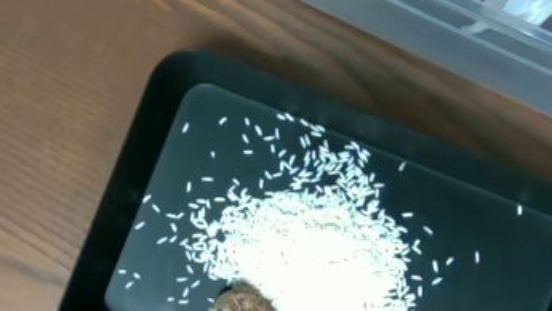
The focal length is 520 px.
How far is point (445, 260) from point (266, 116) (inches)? about 5.4 inches
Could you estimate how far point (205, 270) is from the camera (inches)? about 12.3 inches
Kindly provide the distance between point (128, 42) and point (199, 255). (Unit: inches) about 5.6 inches
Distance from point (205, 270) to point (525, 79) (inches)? about 8.1 inches
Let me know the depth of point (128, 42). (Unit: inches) about 13.2 inches
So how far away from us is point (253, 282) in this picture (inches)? about 12.2 inches
